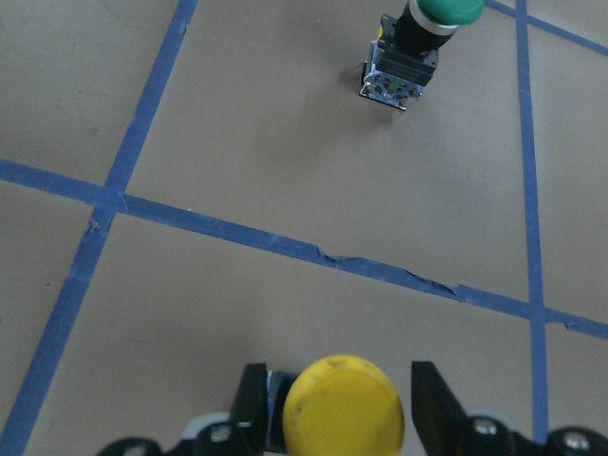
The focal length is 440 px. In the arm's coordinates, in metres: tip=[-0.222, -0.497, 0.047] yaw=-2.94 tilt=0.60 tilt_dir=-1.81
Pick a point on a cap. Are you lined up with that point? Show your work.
Cap: pixel (344, 407)
Going straight down, the gripper lands at: (338, 387)
Gap right in the image ≈ -0.006 m
Gap up in the image ≈ -0.008 m
Image right, in the arm's axes = (cos(yaw), sin(yaw)) = (cos(-2.94), sin(-2.94)) = (-0.980, -0.200)
Image up, in the arm's axes = (-sin(yaw), cos(yaw)) = (0.200, -0.980)
Move = gap right · image right + gap up · image up = -0.006 · (-0.980, -0.200) + (-0.008) · (0.200, -0.980) = (0.004, 0.009) m
Target = tip + move = (-0.222, -0.497) + (0.004, 0.009) = (-0.218, -0.488) m
Distance to move = √(0.004² + 0.009²) = 0.010 m
Lined up (within 0.02 m)? 0.010 < 0.02, so yes
